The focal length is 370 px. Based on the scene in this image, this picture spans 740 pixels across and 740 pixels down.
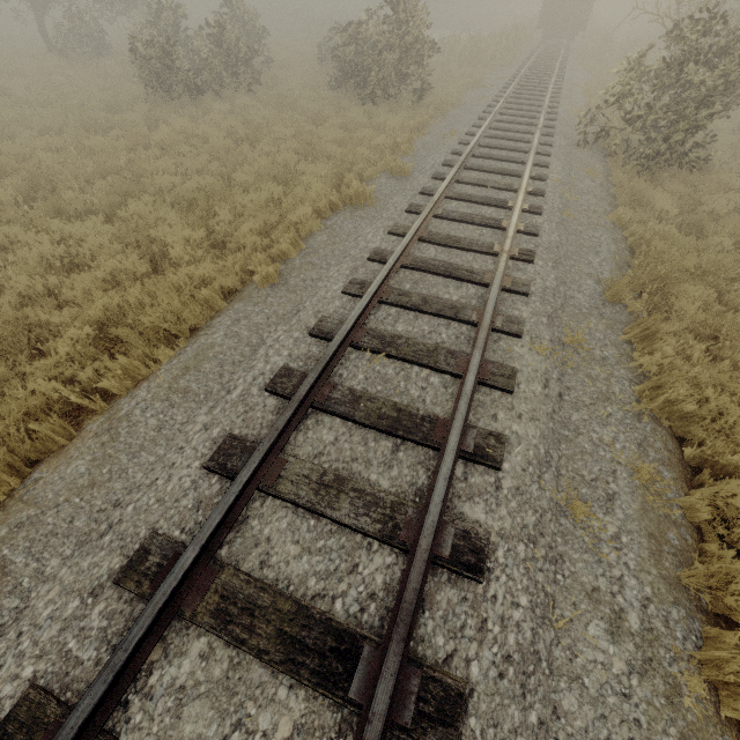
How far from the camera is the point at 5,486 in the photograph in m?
3.65

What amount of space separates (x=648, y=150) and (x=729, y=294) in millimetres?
5407

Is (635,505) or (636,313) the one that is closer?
(635,505)

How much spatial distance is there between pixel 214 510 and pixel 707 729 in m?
3.66

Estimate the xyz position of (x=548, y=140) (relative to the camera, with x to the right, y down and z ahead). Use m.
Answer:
(5.19, -6.66, 10.74)

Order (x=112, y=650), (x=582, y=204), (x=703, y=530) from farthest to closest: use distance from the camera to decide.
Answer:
1. (x=582, y=204)
2. (x=703, y=530)
3. (x=112, y=650)

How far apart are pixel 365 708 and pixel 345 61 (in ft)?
64.1

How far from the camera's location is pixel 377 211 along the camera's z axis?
24.9ft

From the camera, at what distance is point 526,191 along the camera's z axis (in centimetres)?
799

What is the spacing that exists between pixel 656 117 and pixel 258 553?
12331 mm

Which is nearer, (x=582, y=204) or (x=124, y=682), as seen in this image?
(x=124, y=682)

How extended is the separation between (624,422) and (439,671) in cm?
317

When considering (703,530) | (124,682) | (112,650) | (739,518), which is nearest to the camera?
(124,682)

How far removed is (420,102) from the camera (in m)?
15.7

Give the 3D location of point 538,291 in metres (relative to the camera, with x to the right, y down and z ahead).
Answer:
(2.47, -1.15, 5.44)

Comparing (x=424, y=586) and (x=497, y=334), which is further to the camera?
(x=497, y=334)

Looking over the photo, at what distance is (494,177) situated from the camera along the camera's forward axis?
8.68m

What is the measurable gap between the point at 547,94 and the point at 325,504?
63.2 feet

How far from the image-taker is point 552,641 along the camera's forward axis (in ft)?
8.68

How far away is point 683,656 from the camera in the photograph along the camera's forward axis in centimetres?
266

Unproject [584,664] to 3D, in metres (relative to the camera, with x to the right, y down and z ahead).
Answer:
(1.48, 2.03, 2.56)

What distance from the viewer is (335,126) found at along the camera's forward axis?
1212cm

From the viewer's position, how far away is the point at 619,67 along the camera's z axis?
999cm
